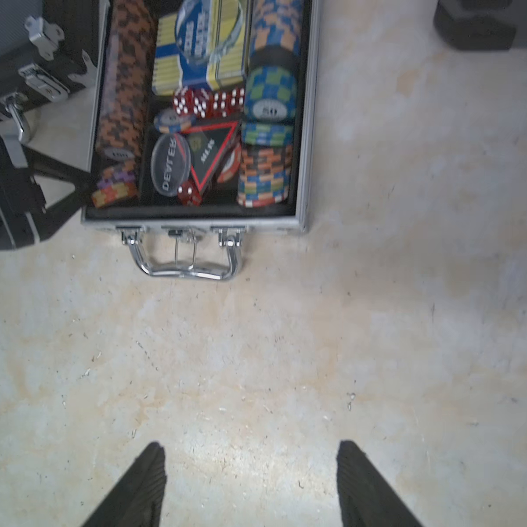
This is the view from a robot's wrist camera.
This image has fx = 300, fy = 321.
<question>how far is the chrome handle at (178, 269) in front of gripper along the direction its pointing</question>
<answer>16.9 cm</answer>
<question>How far is the chrome handle at (178, 269) displaced sideways from the gripper fingers?</question>
<answer>6.8 cm left</answer>
<question>Up-down offset from the TCP line to the silver latch at (46, 35), per the wrist camera?</question>
<answer>14.7 cm up</answer>
<question>On which side, left or right, of the fingers is the silver latch at (46, 35)?</question>
<answer>left</answer>
